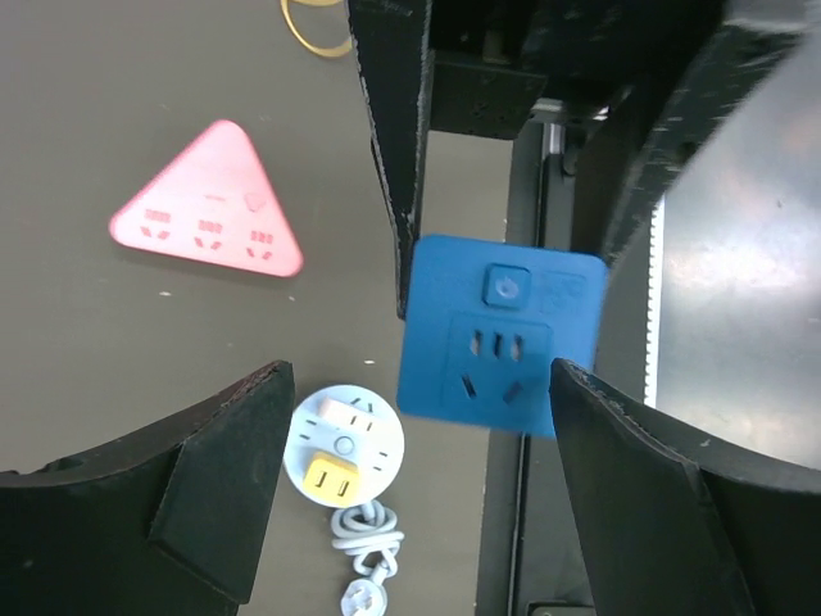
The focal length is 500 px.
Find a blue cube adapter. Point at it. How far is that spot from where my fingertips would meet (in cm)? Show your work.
Where the fingertips would meet: pixel (420, 373), depth ~ 14.9 cm
Blue cube adapter: pixel (497, 311), depth ~ 15.4 cm
Ahead = object depth - fingertip depth = 15.4 - 14.9 = 0.5 cm
Right of the fingertips ~ 2.4 cm
Down from the fingertips ~ -1.8 cm
Straight-line distance = sqrt(ahead**2 + right**2 + down**2) = sqrt(0.5**2 + 2.4**2 + (-1.8)**2) = 3.0 cm
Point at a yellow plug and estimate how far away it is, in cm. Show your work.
Location: (331, 478)
Edges: (308, 468), (357, 492)
Size in pixels = sqrt((357 - 308)**2 + (492 - 468)**2) = 55 px
Physical size ~ 4.1 cm
Distance = focal length * physical size / size in pixels = 500 * 4.1 / 55 = 37.3 cm
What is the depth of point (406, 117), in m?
0.145
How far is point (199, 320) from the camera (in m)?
0.435
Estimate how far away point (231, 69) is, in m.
0.460
